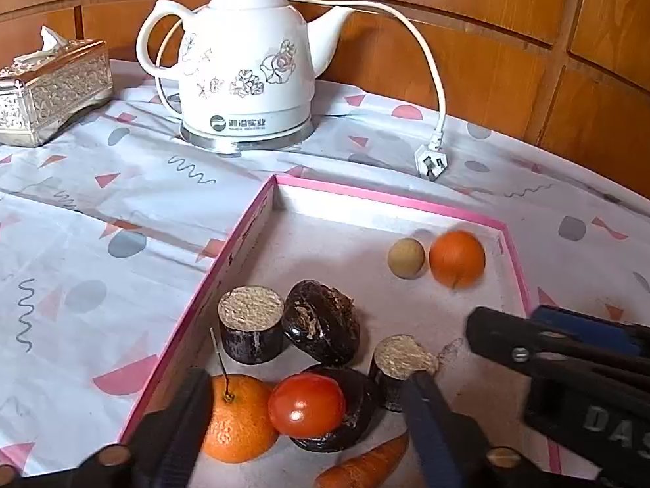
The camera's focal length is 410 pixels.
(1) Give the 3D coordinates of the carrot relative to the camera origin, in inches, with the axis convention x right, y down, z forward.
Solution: (0.6, 3.5, 5.9)
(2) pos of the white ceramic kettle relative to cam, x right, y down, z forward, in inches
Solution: (-2.3, -7.5, 13.8)
